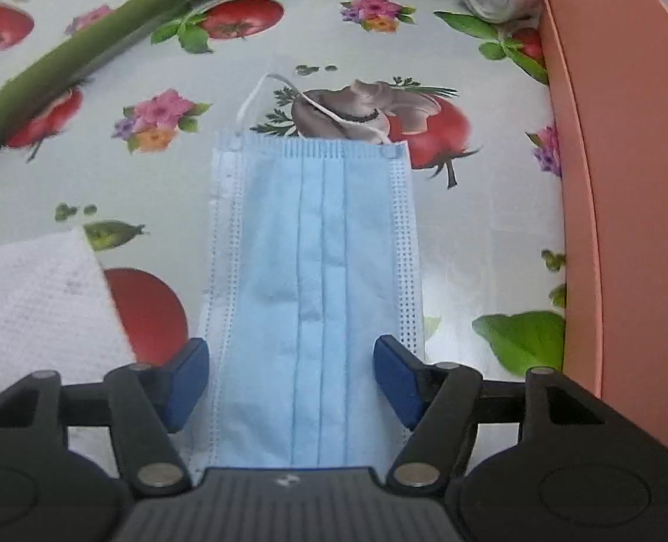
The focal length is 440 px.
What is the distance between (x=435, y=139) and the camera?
0.233 metres

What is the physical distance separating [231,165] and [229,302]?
7.6cm

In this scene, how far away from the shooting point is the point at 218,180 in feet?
0.682

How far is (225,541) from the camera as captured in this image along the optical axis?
0.044 meters

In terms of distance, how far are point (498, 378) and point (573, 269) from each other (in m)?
0.064

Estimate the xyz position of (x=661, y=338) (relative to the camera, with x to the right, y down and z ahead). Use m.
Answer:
(0.099, 0.022, 0.103)

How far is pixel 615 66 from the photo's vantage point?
157 millimetres

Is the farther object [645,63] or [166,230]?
[166,230]

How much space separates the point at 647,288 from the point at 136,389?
14.9 centimetres

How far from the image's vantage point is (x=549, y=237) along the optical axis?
202 mm

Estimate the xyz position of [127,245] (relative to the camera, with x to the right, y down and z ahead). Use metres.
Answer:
(-0.101, -0.012, 0.197)

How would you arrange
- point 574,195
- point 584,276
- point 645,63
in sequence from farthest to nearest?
point 574,195 > point 584,276 > point 645,63

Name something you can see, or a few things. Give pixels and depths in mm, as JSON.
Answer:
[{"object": "light blue face mask", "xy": [313, 281], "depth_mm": 170}]

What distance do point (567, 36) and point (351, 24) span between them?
6.23 inches

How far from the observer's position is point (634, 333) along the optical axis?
0.393ft

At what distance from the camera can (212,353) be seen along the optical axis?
16.7cm

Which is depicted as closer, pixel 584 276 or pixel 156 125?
pixel 584 276

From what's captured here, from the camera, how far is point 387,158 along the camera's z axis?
8.24 inches
